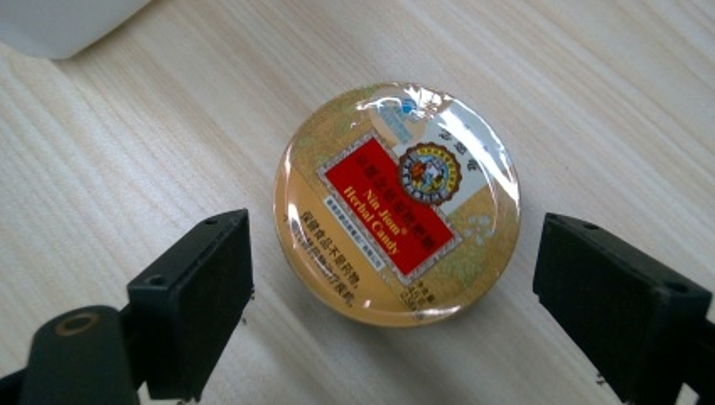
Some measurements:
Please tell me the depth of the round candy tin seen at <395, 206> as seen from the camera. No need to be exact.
Approx. 10 centimetres.
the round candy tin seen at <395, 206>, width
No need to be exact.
Approx. 7 centimetres.
